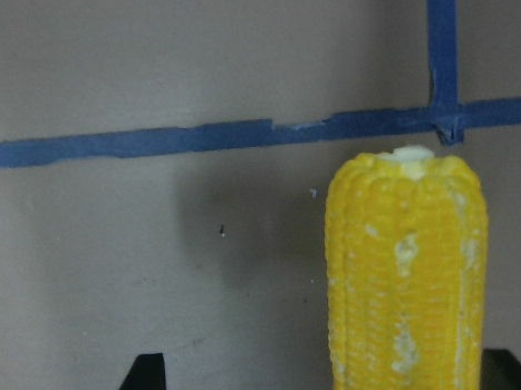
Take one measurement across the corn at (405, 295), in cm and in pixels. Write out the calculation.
Real size ≈ 4.2 cm
Edge pixels: (328, 295), (484, 295)
Apparent size = 484 − 328 = 156 px
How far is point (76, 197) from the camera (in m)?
0.18
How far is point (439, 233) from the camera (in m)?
0.12
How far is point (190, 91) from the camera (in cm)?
16.7
